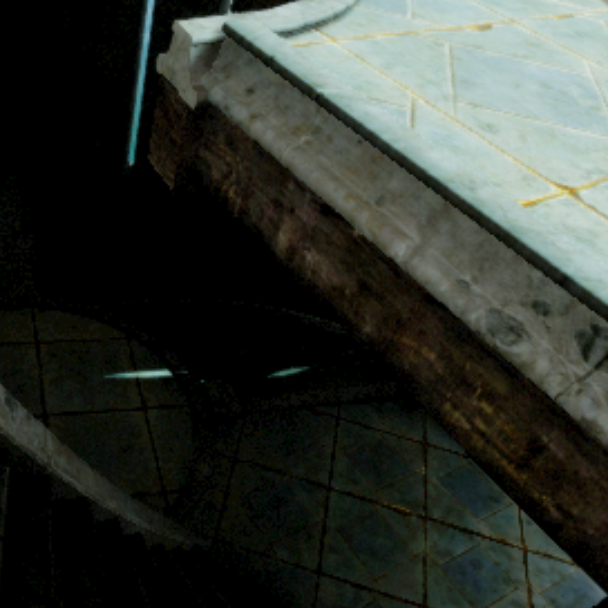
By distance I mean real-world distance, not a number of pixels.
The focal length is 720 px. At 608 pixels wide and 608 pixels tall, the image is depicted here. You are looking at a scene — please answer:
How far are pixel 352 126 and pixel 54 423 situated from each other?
5.16m

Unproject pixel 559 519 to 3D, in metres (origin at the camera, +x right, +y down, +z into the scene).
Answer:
(0.70, 0.62, 2.21)

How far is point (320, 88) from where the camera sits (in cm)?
262

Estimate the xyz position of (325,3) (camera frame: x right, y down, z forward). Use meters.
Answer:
(0.06, -1.37, 3.44)

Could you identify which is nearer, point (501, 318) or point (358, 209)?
point (501, 318)

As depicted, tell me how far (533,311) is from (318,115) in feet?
3.34

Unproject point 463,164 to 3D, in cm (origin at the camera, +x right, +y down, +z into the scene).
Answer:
(51, -47, 265)

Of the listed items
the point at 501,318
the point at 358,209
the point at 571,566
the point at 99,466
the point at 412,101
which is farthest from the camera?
the point at 571,566

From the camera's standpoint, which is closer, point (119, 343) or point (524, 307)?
point (524, 307)

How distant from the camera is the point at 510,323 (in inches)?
84.8

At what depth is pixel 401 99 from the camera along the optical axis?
296 centimetres

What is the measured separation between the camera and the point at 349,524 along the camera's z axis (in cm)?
680

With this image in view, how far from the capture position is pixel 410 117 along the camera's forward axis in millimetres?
2847

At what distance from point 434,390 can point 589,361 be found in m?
0.52

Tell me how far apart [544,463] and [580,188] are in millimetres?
1021

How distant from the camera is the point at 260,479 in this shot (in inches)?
270

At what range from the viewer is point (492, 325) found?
2158 millimetres

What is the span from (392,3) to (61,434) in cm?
475

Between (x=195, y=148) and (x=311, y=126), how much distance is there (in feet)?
2.25

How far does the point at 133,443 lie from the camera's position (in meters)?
6.72

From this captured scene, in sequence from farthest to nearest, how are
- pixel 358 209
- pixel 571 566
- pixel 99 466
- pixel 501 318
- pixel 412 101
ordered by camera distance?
pixel 571 566 > pixel 99 466 > pixel 412 101 > pixel 358 209 > pixel 501 318

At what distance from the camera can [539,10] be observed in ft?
14.1

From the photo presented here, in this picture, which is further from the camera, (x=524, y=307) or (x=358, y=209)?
(x=358, y=209)
